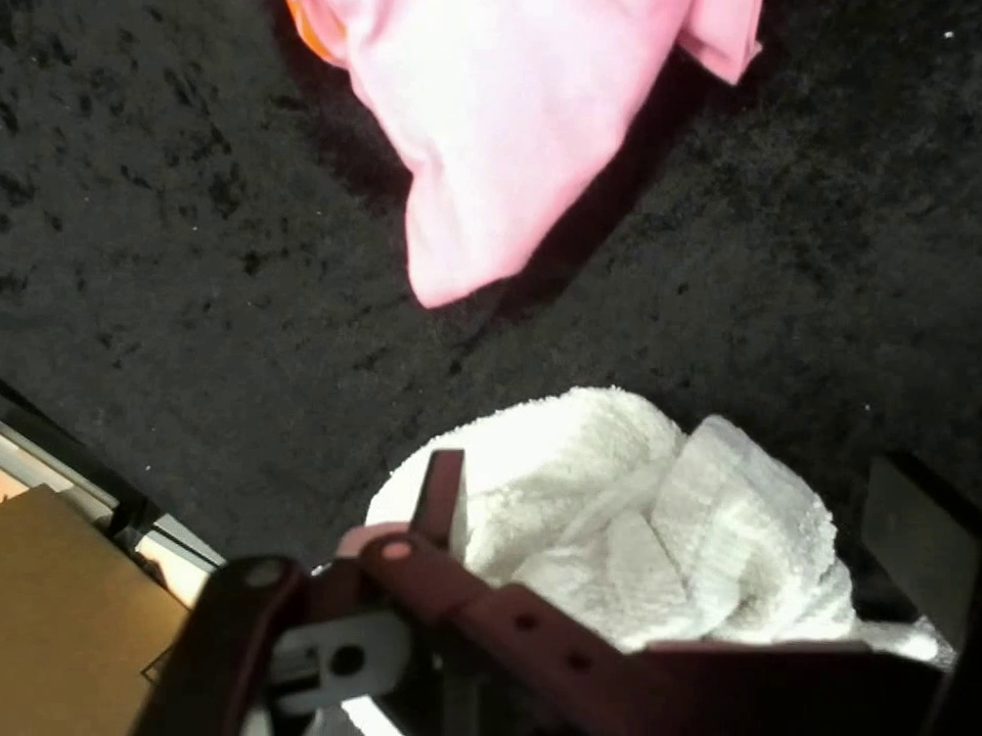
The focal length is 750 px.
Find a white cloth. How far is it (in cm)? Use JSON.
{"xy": [659, 527], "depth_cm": 17.2}
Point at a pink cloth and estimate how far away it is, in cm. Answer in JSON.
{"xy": [499, 83], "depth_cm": 18.2}
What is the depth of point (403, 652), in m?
0.115
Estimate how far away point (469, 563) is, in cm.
18.7
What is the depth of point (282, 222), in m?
0.255
